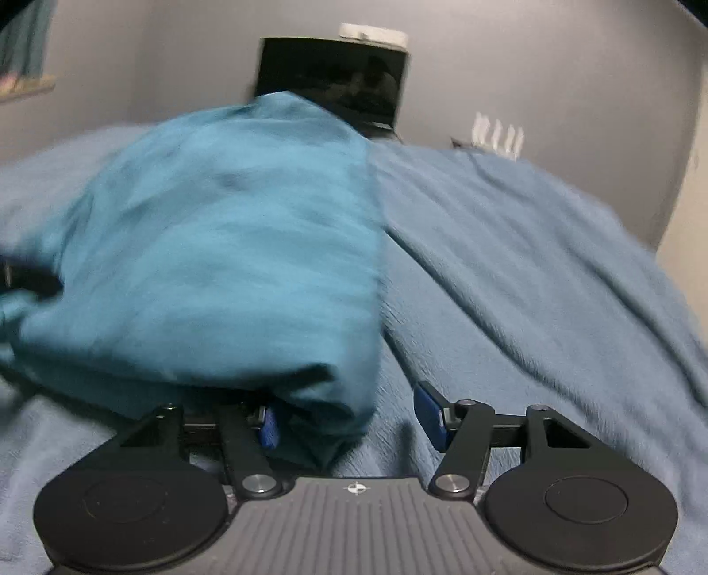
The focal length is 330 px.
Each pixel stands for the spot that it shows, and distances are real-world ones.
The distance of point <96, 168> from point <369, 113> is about 132 centimeters.
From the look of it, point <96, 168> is 46 centimeters from the camera.
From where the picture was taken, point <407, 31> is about 125 centimeters away.
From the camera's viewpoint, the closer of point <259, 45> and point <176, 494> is point <176, 494>.
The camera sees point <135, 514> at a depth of 4 centimeters.
